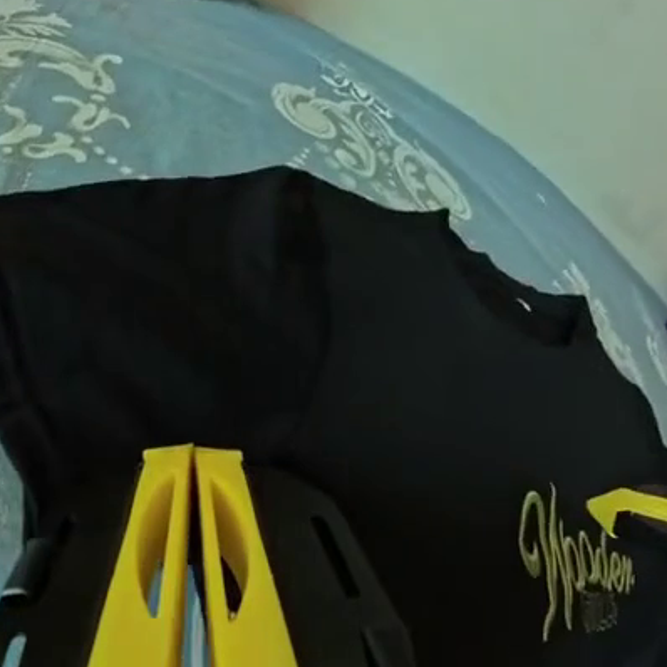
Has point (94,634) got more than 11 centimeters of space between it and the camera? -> No.
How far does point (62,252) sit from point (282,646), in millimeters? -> About 190 millimeters.
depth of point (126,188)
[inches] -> About 9.5 inches.
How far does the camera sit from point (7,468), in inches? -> About 5.1 inches.
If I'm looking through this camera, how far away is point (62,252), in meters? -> About 0.189 meters.
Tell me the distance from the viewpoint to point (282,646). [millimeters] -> About 63 millimeters.
